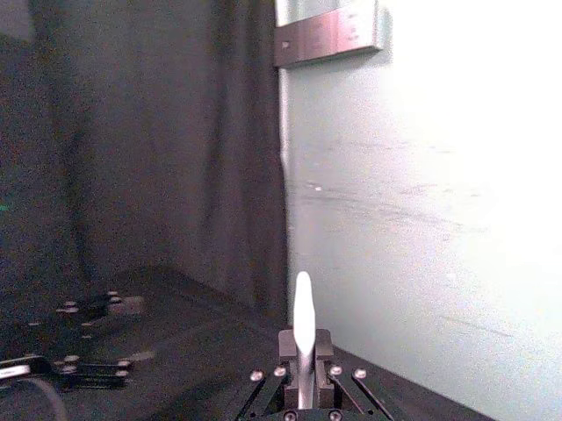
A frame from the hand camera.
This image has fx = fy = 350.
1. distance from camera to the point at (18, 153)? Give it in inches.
~25.1 in.
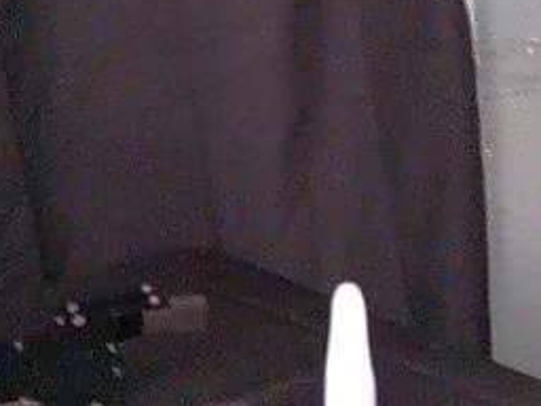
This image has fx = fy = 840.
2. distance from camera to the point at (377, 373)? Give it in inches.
~24.2 in.
